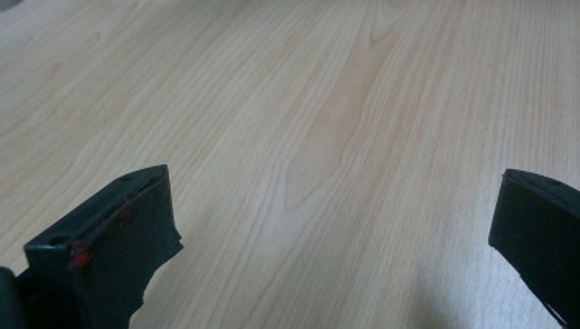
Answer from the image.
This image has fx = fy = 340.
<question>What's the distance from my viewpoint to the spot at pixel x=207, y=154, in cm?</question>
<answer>17.6 centimetres</answer>
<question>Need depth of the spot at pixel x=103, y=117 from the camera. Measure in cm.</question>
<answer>20.9 centimetres</answer>
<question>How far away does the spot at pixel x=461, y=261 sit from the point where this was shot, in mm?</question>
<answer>122 millimetres</answer>
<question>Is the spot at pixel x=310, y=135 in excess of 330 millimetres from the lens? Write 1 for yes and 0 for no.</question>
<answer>0</answer>
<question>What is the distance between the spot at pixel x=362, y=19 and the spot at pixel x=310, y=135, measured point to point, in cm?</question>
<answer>11.0 centimetres</answer>
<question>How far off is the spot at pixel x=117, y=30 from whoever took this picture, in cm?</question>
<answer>27.7 centimetres</answer>
